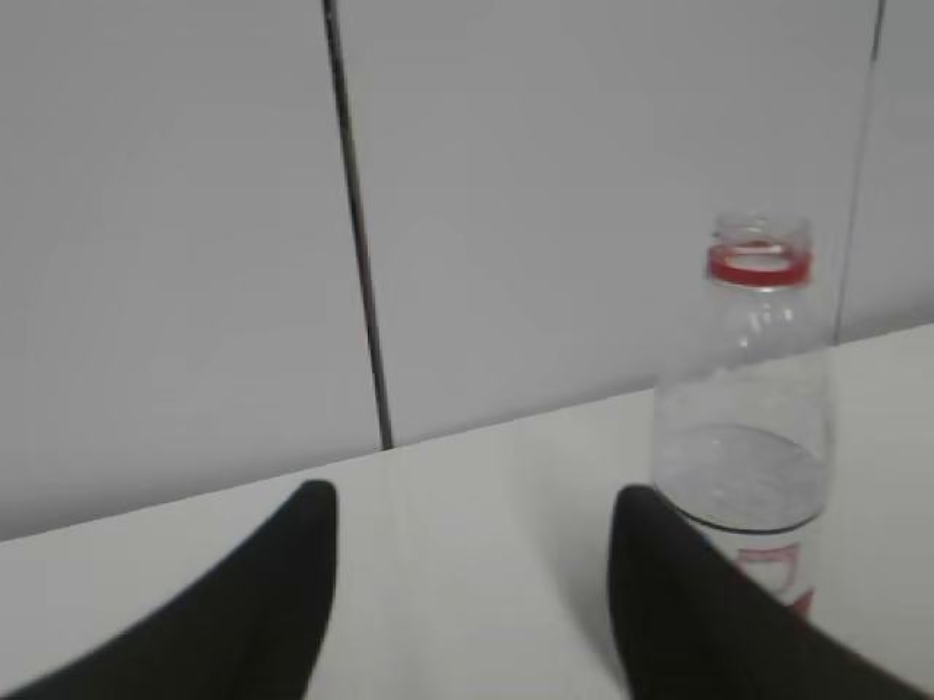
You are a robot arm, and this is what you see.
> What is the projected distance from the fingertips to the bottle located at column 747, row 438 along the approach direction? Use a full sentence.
The axial distance from the jaws to the bottle located at column 747, row 438 is 0.106 meters.
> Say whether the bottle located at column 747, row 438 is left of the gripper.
no
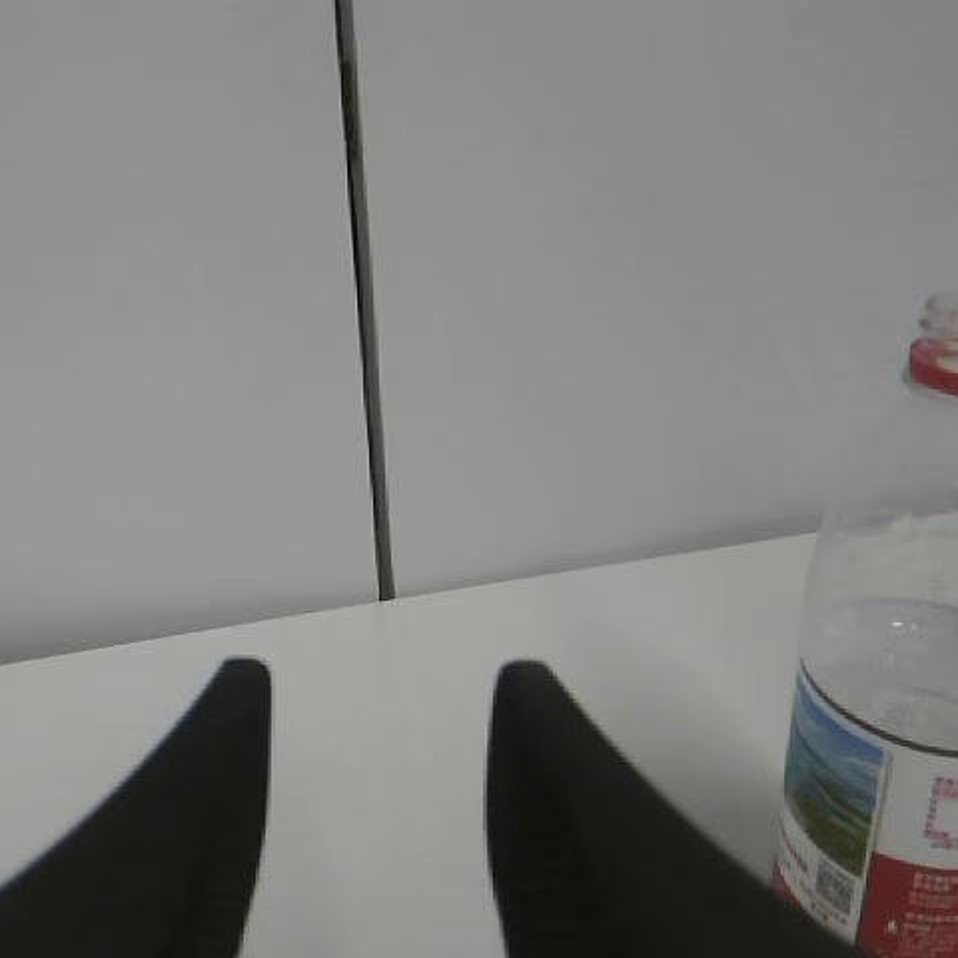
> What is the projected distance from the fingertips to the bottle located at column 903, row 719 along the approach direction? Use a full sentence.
The axial distance from the jaws to the bottle located at column 903, row 719 is 0.094 meters.
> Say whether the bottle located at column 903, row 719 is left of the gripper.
no
